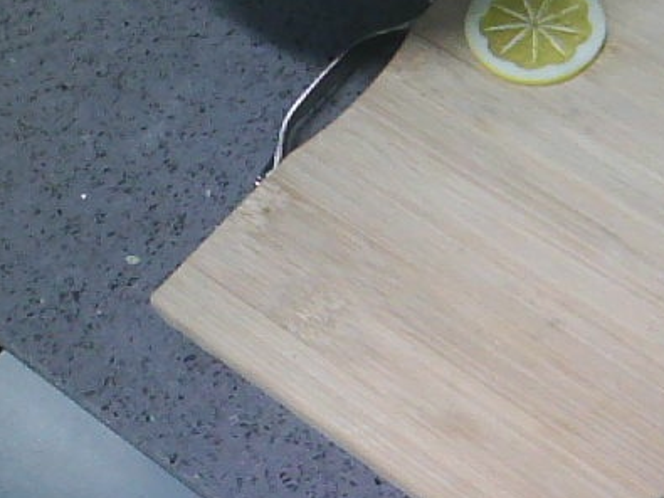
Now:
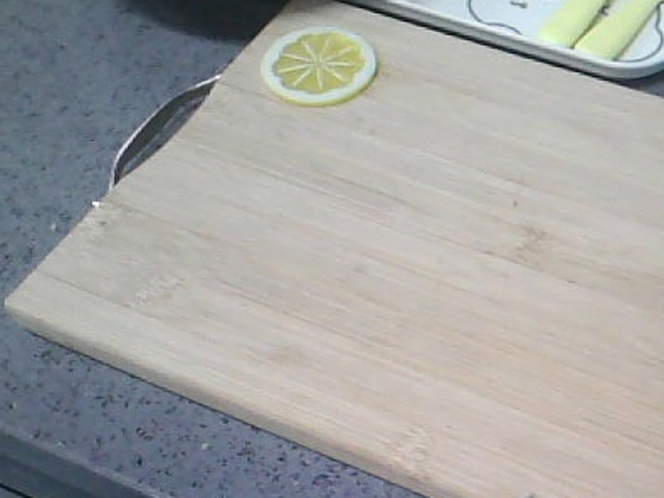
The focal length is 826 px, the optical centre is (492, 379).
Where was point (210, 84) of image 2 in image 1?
[404, 33]
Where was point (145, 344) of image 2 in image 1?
[300, 380]
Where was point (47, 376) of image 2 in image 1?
[190, 387]
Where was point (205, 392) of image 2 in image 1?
[361, 454]
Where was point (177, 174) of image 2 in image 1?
[354, 155]
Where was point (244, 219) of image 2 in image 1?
[426, 231]
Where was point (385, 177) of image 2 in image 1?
[598, 199]
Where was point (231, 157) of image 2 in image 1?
[418, 142]
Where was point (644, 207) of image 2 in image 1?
out of view
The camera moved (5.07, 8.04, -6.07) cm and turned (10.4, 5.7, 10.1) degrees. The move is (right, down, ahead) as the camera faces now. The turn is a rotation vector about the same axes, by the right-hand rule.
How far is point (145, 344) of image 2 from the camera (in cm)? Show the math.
Match in image 1: (300, 380)
Lens distortion: small
Corrected for the turn = (300, 380) rotated by (-10.4, -5.7, -10.1) degrees = (223, 576)
Parallax in y = 576 - 344 = 232 px
Pixels from centre = 576 - 379 = 197 px
Depth = (focal length * move down - pixels from centre * move ahead) / parallax = (826 * 8.04 - 197 * (-6.07)) / 232 = (6641.04 - (-1195.79)) / 232 = 7836.83 / 232 = 33.8 cm
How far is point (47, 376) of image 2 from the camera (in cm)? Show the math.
Match in image 1: (190, 387)
Lens distortion: small
Corrected for the turn = (190, 387) rotated by (-10.4, -5.7, -10.1) degrees = (105, 607)
Parallax in y = 607 - 376 = 231 px
Pixels from centre = 607 - 379 = 228 px
Depth = (focal length * move down - pixels from centre * move ahead) / parallax = (826 * 8.04 - 228 * (-6.07)) / 231 = (6641.04 - (-1383.96)) / 231 = 8025 / 231 = 34.7 cm
